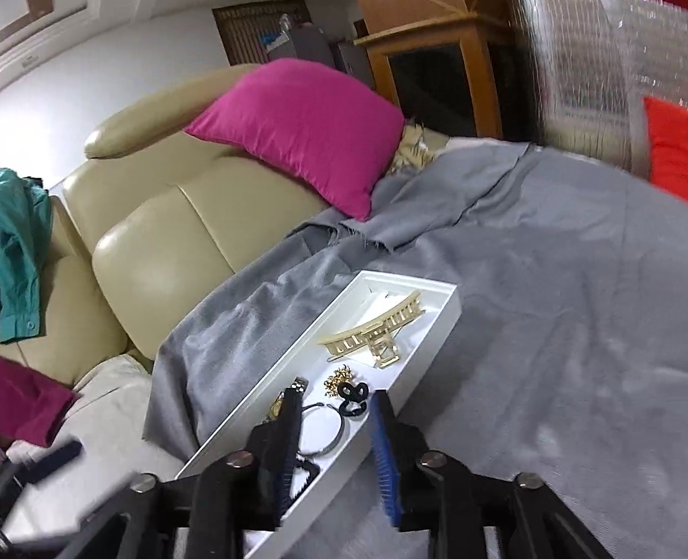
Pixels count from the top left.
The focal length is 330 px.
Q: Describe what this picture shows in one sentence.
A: A gripper is positioned over a white tray of hair accessories and other small items on a grey cloth, with a beige sofa and a bright pink cushion behind it.
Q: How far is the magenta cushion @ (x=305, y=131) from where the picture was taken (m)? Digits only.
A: 0.547
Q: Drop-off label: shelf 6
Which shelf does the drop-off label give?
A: Shelf 6
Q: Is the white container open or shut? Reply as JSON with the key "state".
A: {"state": "open"}
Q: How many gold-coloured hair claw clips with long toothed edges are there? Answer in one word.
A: One
